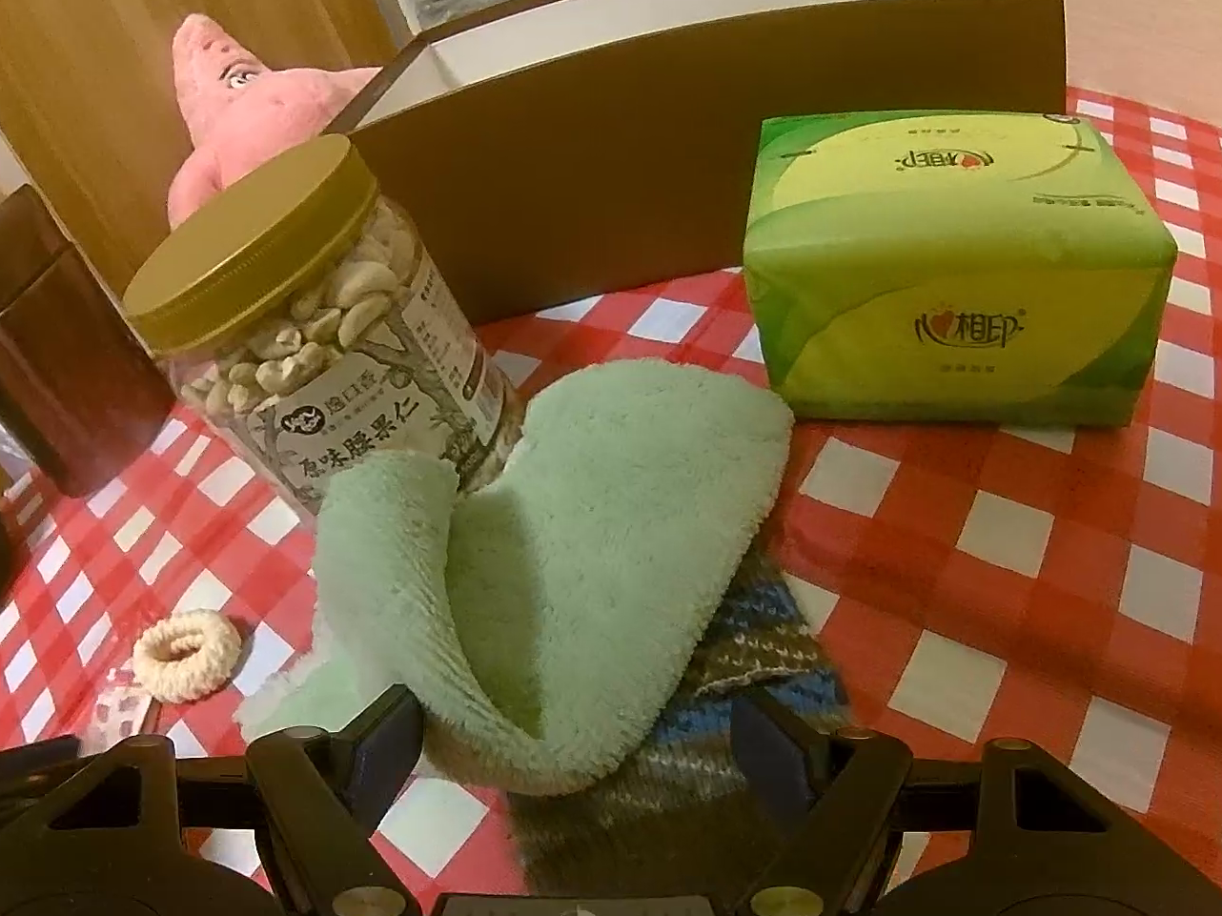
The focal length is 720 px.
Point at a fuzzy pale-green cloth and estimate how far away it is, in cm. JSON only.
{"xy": [543, 607], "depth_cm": 18.4}
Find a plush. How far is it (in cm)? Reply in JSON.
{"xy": [247, 112], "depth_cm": 39.9}
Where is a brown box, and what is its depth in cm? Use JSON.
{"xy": [565, 142], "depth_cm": 26.5}
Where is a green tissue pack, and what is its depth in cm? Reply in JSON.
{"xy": [936, 263], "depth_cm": 17.0}
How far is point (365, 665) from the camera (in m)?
0.158
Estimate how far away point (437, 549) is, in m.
0.173
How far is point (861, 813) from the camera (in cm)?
7.2
